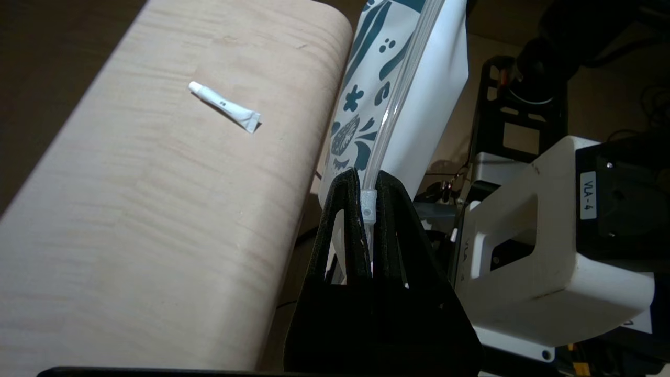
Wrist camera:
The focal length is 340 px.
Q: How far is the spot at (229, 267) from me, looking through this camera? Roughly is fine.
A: around 26 cm
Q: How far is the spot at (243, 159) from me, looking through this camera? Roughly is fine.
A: around 30 cm
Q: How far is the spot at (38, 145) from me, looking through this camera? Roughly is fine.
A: around 28 cm
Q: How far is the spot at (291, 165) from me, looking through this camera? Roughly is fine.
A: around 31 cm
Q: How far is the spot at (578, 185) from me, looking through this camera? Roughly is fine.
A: around 27 cm
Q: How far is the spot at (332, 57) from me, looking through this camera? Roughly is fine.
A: around 36 cm
